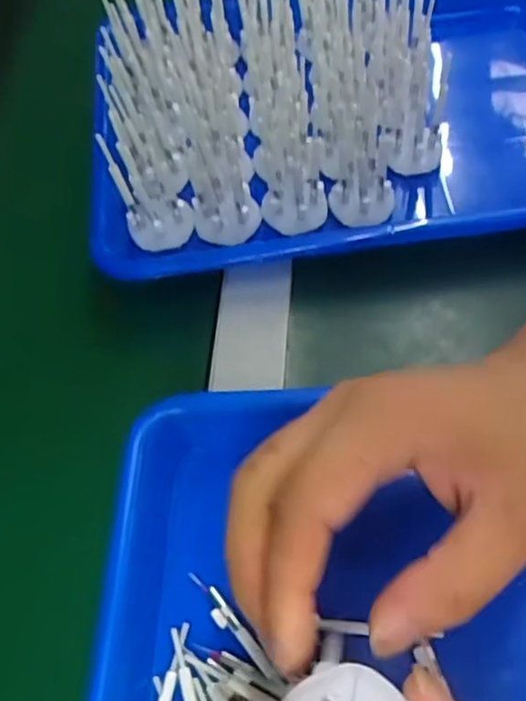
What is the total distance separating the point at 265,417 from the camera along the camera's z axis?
1.047 ft

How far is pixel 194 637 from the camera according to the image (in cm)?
28.1

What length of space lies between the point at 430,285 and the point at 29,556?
0.599m

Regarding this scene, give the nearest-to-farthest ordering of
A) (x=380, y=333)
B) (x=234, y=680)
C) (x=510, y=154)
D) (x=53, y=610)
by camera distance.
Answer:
(x=234, y=680), (x=380, y=333), (x=510, y=154), (x=53, y=610)

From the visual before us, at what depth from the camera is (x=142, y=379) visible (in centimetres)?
80.2

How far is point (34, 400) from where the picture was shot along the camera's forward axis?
2.569ft

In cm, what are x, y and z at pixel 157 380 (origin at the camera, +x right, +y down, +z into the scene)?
(-12.2, 4.0, 81.0)

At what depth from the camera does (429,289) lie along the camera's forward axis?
1.267 feet

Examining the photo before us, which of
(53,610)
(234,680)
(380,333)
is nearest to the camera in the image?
(234,680)

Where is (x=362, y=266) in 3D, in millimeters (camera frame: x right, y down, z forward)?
(60, -47, 394)

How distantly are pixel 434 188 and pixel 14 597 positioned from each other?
2.062ft

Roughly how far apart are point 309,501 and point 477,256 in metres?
0.238

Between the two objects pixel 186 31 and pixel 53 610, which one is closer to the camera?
pixel 186 31

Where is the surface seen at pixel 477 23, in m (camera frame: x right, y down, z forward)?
(0.160, -0.239, 0.502)

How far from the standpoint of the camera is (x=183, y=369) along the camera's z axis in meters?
0.811

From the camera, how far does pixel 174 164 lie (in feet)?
1.389

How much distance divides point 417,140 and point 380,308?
10.7cm

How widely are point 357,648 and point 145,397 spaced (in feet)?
1.881

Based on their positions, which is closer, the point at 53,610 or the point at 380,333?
the point at 380,333

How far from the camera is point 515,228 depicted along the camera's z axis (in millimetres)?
372

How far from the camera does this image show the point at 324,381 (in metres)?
0.355

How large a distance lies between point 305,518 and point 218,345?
204mm
